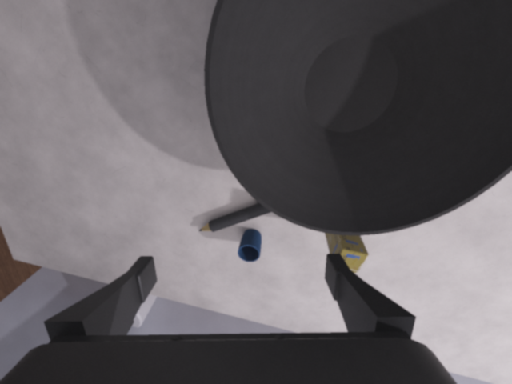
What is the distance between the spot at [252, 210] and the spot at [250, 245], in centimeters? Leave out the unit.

4.5

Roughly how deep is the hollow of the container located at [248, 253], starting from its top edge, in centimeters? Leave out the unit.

3.1

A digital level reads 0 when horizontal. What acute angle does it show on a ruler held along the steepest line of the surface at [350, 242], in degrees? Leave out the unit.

90

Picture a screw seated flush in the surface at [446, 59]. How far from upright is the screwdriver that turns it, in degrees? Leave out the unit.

42

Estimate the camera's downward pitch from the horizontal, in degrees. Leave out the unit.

60

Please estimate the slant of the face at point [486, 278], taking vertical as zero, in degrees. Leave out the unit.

90

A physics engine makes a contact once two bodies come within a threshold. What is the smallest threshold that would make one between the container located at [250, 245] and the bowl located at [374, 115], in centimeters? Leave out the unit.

9.5

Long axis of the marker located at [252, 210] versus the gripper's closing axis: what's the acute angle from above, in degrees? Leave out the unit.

25

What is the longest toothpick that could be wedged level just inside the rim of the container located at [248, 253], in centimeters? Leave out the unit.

2.7

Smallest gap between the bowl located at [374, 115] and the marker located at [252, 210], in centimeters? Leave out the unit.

5.3

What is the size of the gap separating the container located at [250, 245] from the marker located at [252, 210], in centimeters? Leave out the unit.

2.0

